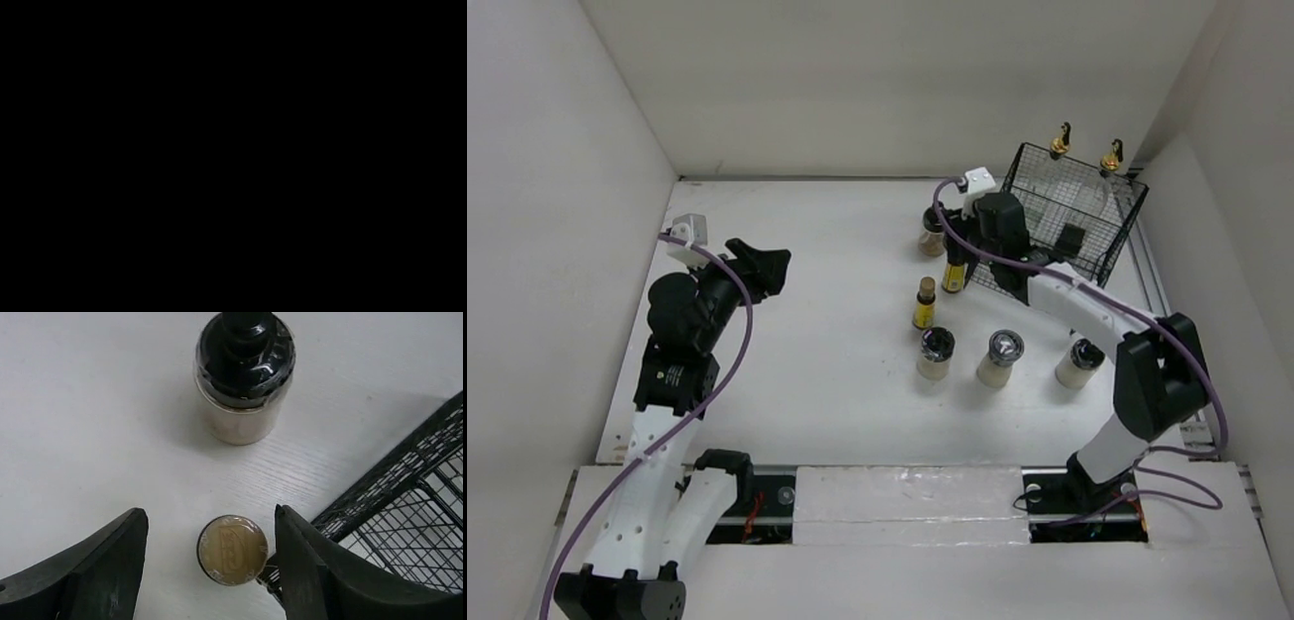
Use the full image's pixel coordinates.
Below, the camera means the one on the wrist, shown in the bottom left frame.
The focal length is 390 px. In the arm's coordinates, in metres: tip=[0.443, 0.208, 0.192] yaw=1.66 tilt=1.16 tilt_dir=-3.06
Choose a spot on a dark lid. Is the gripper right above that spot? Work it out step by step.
Dark lid: at (244, 372)
Going straight down, the gripper lands at: (211, 520)
Gap right in the picture ≈ 0.017 m
Gap up in the picture ≈ 0.086 m
Picture right, in the arm's axes = (cos(yaw), sin(yaw)) = (cos(1.66), sin(1.66)) = (-0.089, 0.996)
Picture up, in the arm's axes = (-sin(yaw), cos(yaw)) = (-0.996, -0.089)
Move = gap right · picture right + gap up · picture up = 0.017 · (-0.089, 0.996) + 0.086 · (-0.996, -0.089) = (-0.087, 0.009) m
New position = tip + move = (0.443, 0.208) + (-0.087, 0.009) = (0.356, 0.217) m
Length of the move = √((-0.087)² + 0.009²) = 0.087 m
Lined up (within 0.02 m)? 0.087 ≥ 0.02, so no
